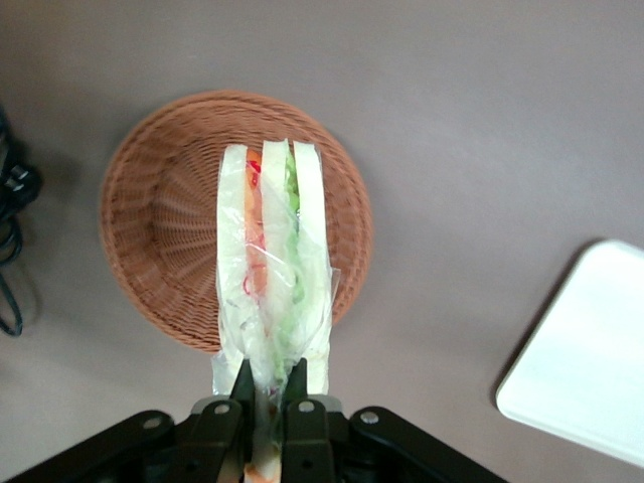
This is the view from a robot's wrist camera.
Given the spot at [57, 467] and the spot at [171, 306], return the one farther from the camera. The spot at [171, 306]
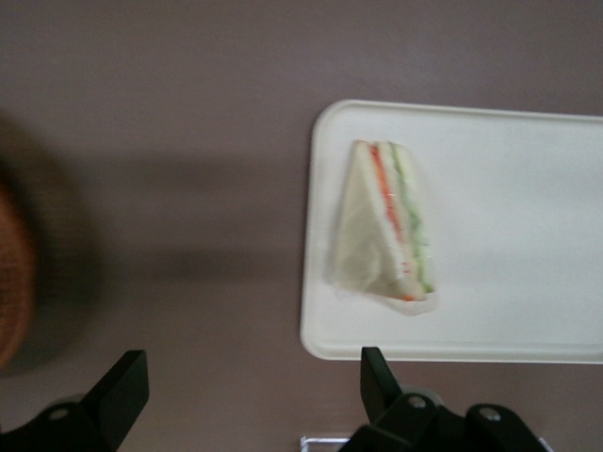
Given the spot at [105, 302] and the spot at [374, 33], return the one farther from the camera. The spot at [105, 302]
